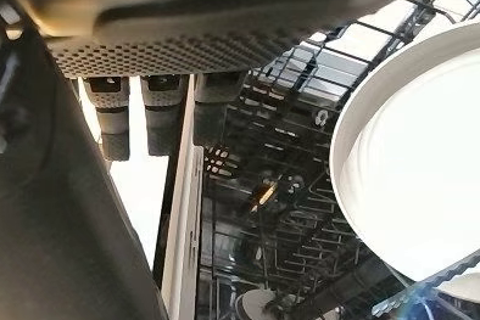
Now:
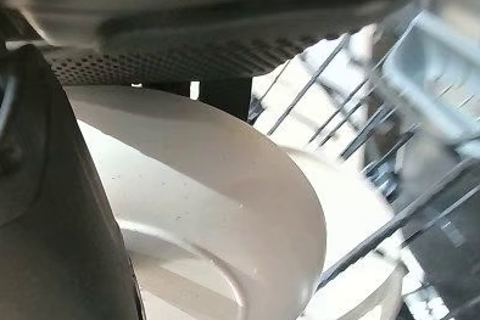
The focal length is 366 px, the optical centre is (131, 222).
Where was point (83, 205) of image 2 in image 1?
on the gripper
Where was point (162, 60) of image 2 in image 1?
on the gripper
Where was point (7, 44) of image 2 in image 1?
on the gripper
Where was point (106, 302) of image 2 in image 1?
on the gripper
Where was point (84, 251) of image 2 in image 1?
on the gripper
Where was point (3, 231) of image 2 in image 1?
on the gripper
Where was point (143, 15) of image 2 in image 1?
on the gripper
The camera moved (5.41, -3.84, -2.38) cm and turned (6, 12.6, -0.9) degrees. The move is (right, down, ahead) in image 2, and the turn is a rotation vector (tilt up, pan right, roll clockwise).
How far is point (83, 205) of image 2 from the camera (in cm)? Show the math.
Match in image 1: it moves with the camera, so can't triangulate
Estimated depth ≈ 6.0 cm
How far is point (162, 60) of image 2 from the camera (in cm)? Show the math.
Match in image 1: it moves with the camera, so can't triangulate
Estimated depth ≈ 7.6 cm
